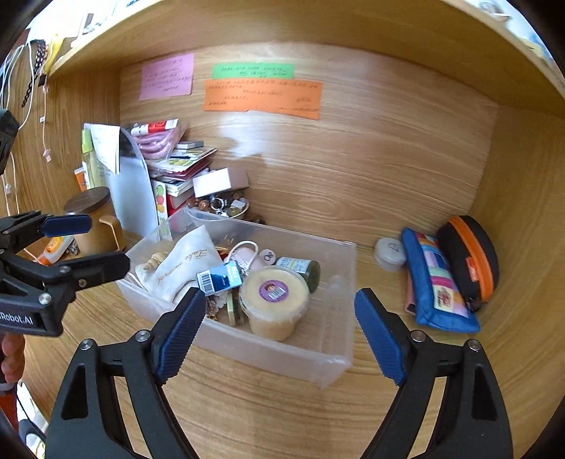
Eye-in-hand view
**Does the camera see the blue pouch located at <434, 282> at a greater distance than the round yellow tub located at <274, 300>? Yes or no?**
yes

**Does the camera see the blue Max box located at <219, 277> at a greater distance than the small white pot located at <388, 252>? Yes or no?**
no

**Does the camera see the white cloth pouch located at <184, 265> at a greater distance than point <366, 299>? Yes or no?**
yes

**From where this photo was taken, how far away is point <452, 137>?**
9.9 in

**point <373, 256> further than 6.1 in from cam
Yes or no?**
yes

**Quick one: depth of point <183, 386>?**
6.6 in

